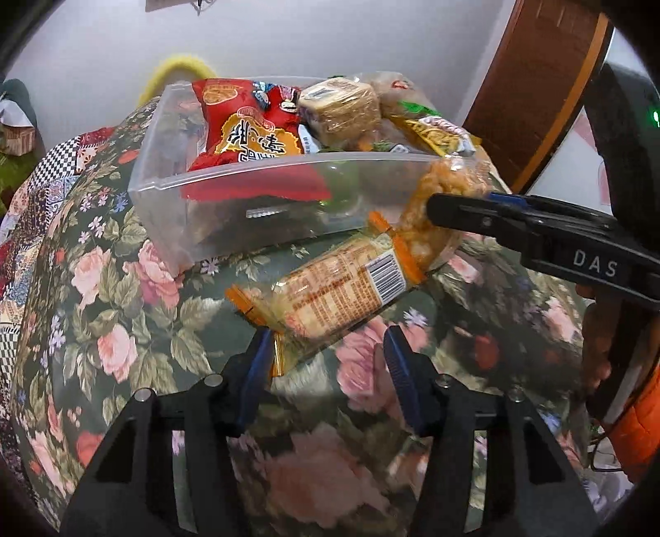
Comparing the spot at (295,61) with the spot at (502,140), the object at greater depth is the spot at (502,140).
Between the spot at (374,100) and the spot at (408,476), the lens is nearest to the spot at (408,476).
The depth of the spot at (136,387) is 10.3 cm.
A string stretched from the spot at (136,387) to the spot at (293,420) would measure 9.5 cm.
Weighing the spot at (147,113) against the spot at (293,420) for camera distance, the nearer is the spot at (293,420).
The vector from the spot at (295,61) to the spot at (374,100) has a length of 129.5 cm.
